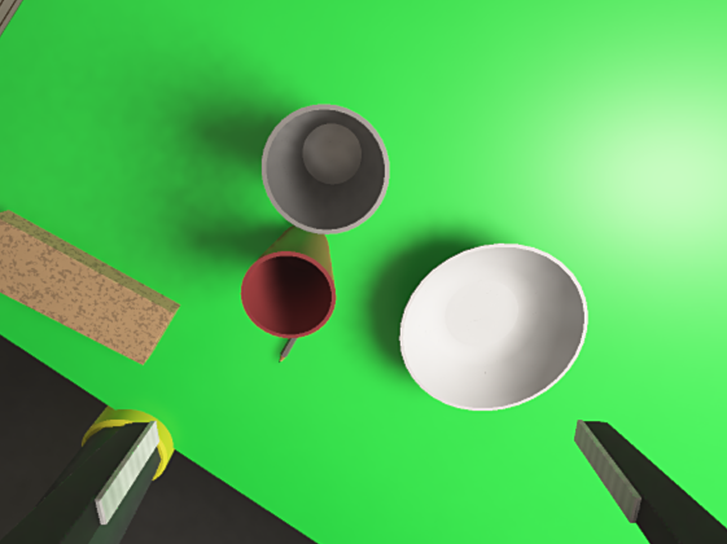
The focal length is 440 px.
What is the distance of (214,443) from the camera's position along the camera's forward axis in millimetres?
495

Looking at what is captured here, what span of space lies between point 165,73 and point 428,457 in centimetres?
46.9

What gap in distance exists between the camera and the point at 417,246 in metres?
0.421

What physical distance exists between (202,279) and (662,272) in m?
0.448

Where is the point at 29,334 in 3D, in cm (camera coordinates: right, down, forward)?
(-33.4, 6.3, 44.2)

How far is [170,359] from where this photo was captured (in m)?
0.456

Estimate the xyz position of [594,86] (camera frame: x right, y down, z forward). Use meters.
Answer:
(0.194, -0.156, 0.376)

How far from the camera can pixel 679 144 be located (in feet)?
1.296

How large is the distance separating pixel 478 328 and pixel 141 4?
405 millimetres

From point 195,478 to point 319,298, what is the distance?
1.967ft

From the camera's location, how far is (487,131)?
386 mm

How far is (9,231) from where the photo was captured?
383mm

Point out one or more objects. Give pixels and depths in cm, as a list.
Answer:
- box [71, 286]: 40.3 cm
- cup [325, 169]: 38.9 cm
- bowl [494, 327]: 44.9 cm

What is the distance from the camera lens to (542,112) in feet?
1.253

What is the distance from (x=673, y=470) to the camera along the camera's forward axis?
529 millimetres
